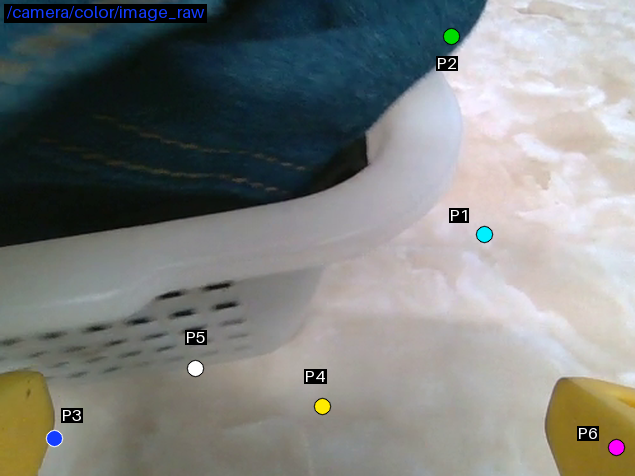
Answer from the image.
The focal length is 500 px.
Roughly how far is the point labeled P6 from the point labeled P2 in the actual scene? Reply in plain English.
I'd say 7.3 cm.

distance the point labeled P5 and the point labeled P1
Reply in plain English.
13.1 cm or so.

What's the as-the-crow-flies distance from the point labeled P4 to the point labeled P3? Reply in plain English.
8.9 cm or so.

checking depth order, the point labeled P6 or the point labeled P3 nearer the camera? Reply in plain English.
The point labeled P6 is nearer the lens.

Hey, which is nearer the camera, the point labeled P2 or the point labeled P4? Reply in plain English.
The point labeled P2 is the nearer one.

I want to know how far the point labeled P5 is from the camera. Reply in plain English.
Depth: 17.9 cm.

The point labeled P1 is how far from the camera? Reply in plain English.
Maybe 21.8 cm.

